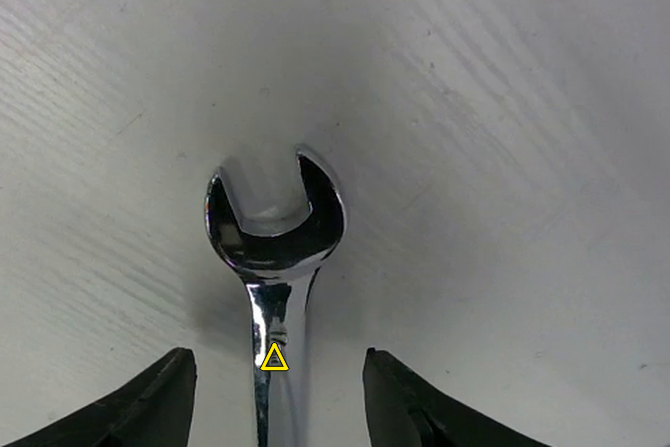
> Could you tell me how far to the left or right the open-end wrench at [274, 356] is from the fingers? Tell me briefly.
0.1 centimeters left or so.
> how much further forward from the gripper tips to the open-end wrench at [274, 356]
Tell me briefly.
0.6 centimeters along the approach axis.
